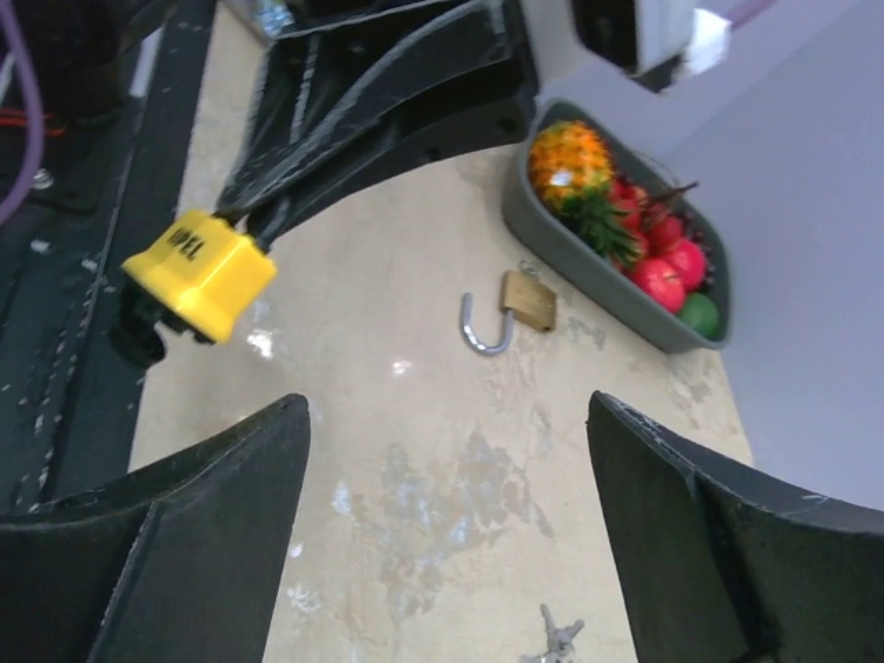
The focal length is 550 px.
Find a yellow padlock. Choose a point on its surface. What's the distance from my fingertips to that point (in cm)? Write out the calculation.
Where the fingertips would meet: pixel (447, 405), depth ≈ 14.9 cm
Yellow padlock: pixel (203, 270), depth ≈ 17.9 cm
Forward = object depth − fingertip depth = 17.9 − 14.9 = 3.0 cm
Right of the fingertips ≈ -8.1 cm
Down from the fingertips ≈ -4.1 cm
Total distance = √(forward² + right² + down²) = √(3.0² + (-8.1)² + (-4.1)²) = 9.6 cm
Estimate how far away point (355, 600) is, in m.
0.371
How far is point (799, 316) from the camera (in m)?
0.685
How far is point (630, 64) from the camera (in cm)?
18.6
